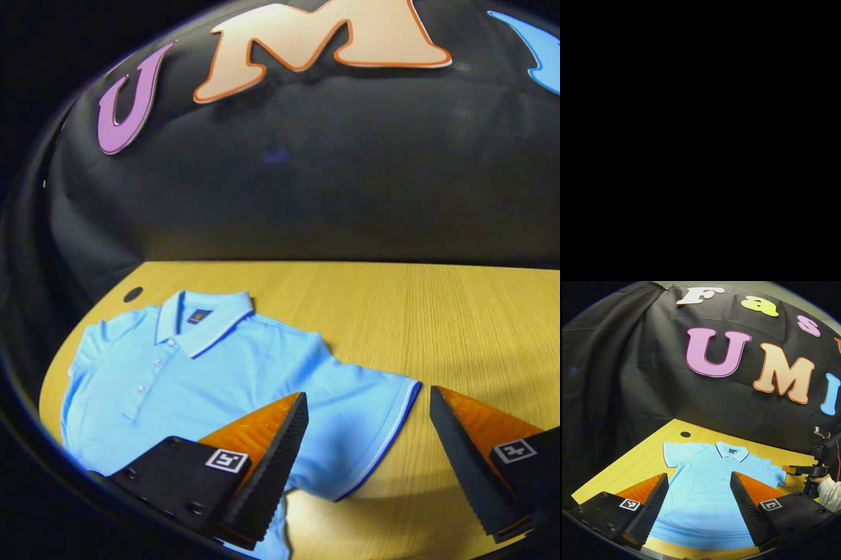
real distance the shirt at (x=202, y=380) to the table at (x=506, y=334): 32.6 cm
real distance pixel (x=416, y=328) to pixel (x=364, y=224): 18.0 cm
real distance pixel (x=413, y=324) to pixel (x=360, y=468): 17.2 cm
real distance pixel (x=387, y=464) to pixel (x=403, y=420): 4.5 cm
depth at the shirt at (x=202, y=380): 24.3 cm
sensor-to-table at (x=506, y=334) distance: 16.8 cm
pixel (x=364, y=224) observed depth: 32.4 cm
